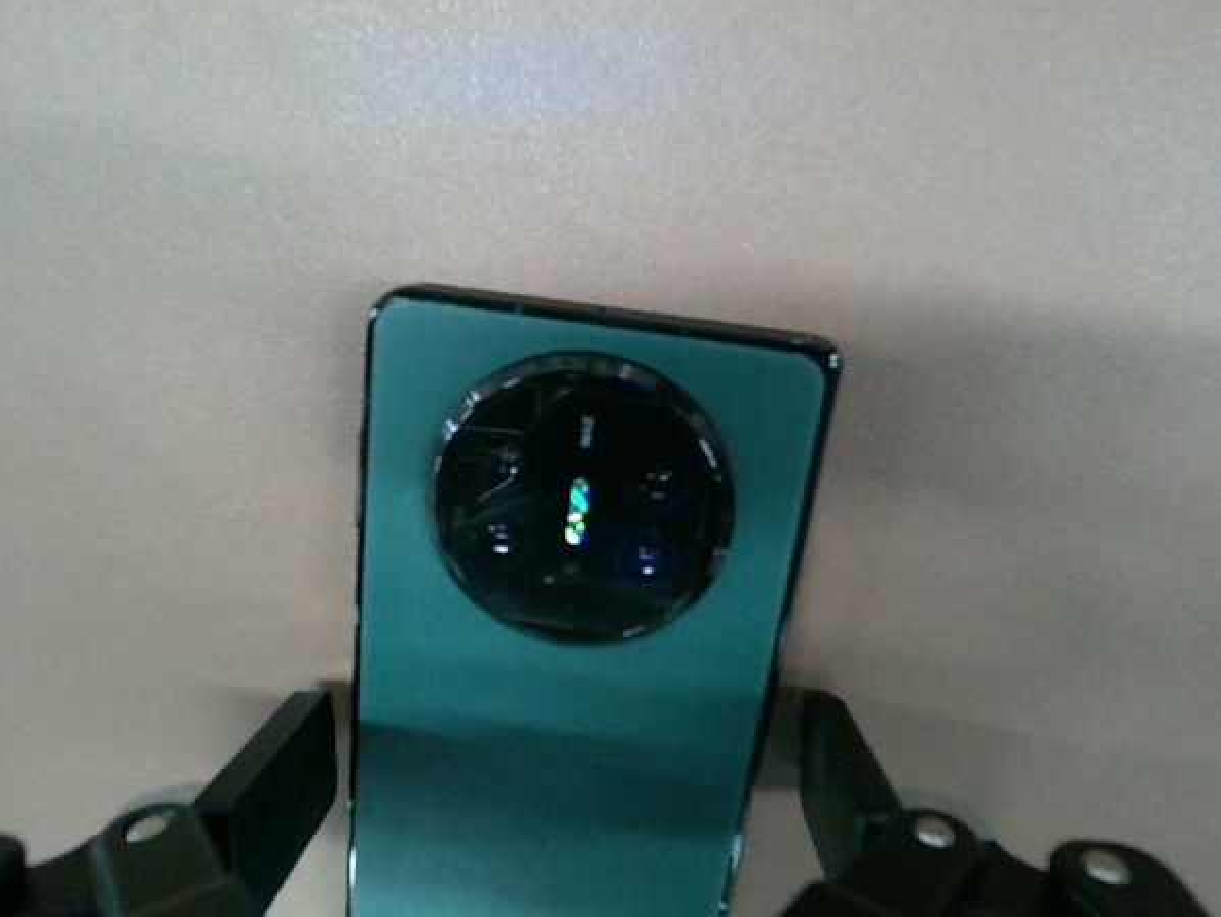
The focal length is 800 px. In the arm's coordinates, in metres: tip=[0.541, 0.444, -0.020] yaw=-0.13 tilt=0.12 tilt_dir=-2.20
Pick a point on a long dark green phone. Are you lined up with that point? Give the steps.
Long dark green phone: at (588, 475)
Where the gripper would land: (575, 716)
Error right in the picture ≈ 0.007 m
Error up in the picture ≈ 0.061 m
Picture right, in the arm's axes = (cos(yaw), sin(yaw)) = (cos(-0.13), sin(-0.13)) = (0.992, -0.130)
Picture up, in the arm's axes = (-sin(yaw), cos(yaw)) = (0.130, 0.992)
Move = error right × picture right + error up × picture up = 0.007 × (0.992, -0.130) + 0.061 × (0.130, 0.992) = (0.015, 0.060) m
New position = tip + move = (0.541, 0.444) + (0.015, 0.060) = (0.556, 0.504) m
Distance to move = √(0.015² + 0.060²) = 0.062 m
Lined up (within 0.02 m)? 0.062 ≥ 0.02, so no
